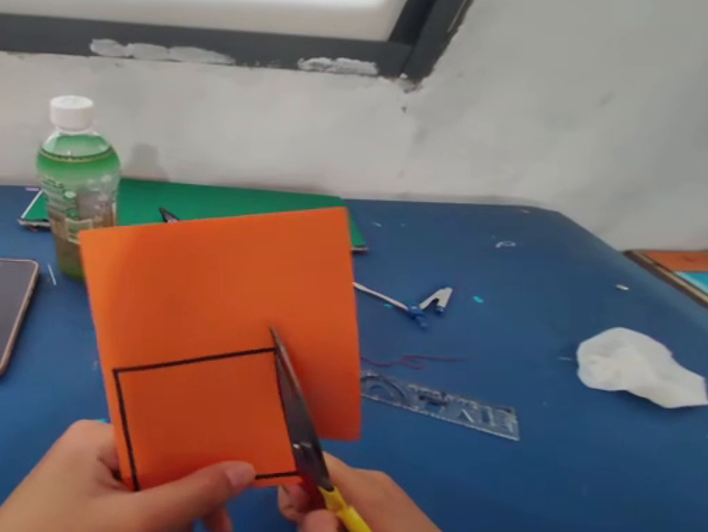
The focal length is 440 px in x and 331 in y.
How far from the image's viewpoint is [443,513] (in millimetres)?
340

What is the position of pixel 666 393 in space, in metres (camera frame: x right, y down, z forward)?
(0.253, 0.147, 0.511)

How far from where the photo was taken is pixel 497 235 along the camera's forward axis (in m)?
0.705

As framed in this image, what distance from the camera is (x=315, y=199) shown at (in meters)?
0.633

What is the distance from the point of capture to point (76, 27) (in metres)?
0.394

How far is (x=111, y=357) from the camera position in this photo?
154 millimetres

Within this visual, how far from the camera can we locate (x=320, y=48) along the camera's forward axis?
0.521 metres

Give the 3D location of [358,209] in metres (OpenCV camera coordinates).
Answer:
(0.002, -0.107, 0.673)

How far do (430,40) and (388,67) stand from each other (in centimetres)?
5.1

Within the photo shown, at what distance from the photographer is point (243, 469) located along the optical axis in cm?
17.6

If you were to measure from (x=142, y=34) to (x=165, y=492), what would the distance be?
0.540m

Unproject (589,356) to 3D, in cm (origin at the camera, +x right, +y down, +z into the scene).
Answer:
(20.3, 11.2, 51.9)

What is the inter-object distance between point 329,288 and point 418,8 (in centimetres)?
53.1

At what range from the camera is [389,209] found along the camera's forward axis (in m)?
0.707

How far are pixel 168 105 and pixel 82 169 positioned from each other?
27.8cm

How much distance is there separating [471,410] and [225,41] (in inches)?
20.97

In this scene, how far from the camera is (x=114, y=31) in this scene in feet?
1.352
